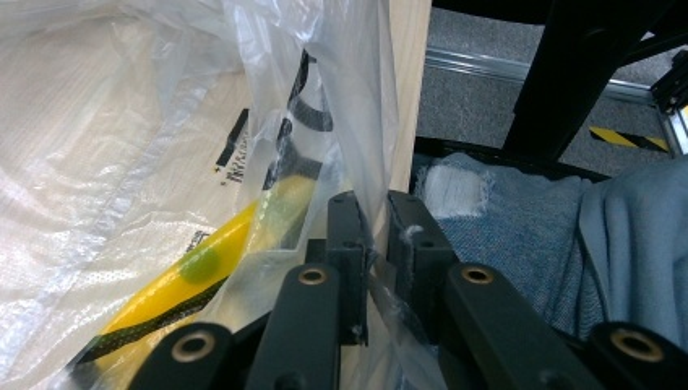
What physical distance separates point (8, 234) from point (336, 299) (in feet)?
0.418

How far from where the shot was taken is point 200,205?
132mm

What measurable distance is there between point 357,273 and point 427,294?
0.016 m

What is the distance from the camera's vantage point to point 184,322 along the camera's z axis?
0.099 metres

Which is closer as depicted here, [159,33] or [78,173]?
[78,173]

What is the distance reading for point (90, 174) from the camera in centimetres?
13.5

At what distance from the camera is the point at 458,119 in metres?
0.951

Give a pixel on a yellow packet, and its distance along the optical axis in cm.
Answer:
(202, 268), 10.2 cm

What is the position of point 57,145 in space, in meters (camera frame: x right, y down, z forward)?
(-0.114, -0.020, 0.140)

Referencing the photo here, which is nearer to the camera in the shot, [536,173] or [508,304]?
[508,304]

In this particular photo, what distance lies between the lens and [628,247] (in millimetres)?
163

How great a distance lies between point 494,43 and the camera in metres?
1.095

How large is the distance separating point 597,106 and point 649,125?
0.146 m

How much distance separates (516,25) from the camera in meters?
1.151

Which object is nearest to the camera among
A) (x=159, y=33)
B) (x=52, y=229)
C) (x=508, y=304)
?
(x=508, y=304)

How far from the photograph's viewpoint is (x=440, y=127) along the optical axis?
931 mm

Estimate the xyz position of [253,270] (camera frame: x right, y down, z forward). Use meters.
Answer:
(-0.023, 0.019, 0.089)

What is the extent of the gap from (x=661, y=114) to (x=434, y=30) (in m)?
0.708
